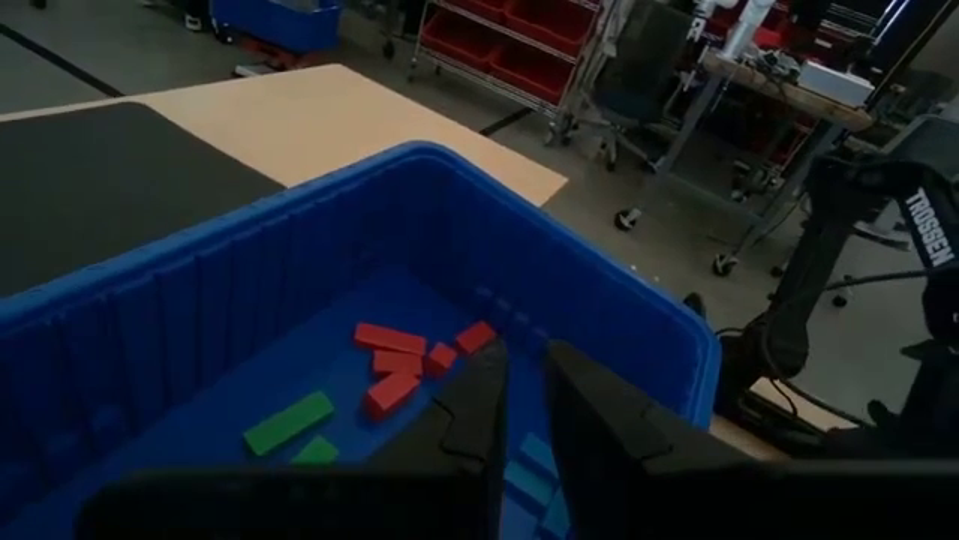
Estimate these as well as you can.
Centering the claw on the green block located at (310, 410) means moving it 7in left and 10in down.
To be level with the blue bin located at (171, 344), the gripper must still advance 10in.
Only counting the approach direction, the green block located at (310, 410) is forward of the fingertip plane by 13in.
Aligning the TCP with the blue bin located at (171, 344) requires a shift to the left.
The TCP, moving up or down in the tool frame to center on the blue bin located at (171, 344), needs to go 5in down.
